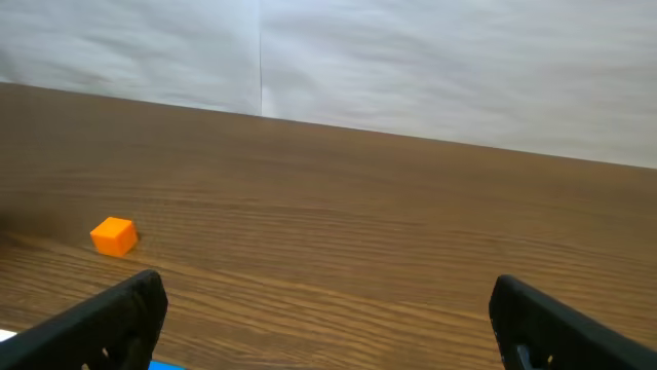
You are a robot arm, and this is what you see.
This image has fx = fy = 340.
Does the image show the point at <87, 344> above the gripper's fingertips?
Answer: No.
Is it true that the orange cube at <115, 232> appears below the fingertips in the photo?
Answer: No.
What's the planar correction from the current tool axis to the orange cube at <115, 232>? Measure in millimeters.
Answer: The sideways and vertical offset from the gripper's axis to the orange cube at <115, 232> is 208mm to the left and 117mm down.
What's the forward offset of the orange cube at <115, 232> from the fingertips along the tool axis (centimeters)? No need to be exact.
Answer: 19cm.
